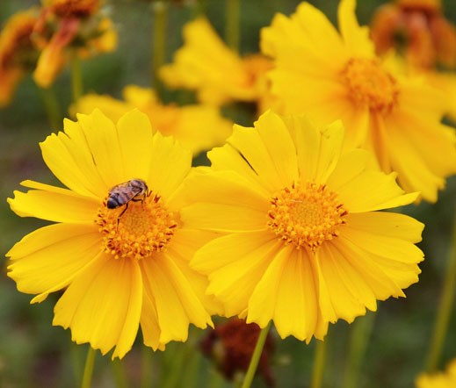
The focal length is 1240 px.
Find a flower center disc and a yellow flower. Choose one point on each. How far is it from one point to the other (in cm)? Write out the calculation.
Flower center disc: pixel (136, 228), depth ≈ 28.5 cm
Yellow flower: pixel (111, 239), depth ≈ 28.2 cm
Offset in the image plane ≈ 0.6 cm
Depth offset = 28.5 - 28.2 = 0.3 cm
Straight-line distance = √(offset in the image plane² + depth offset²) = √(0.6² + 0.3²) = 0.7 cm
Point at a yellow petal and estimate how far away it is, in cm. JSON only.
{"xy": [104, 305], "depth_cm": 27.8}
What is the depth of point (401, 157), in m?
0.332
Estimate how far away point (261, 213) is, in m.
0.286
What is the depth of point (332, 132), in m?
0.287
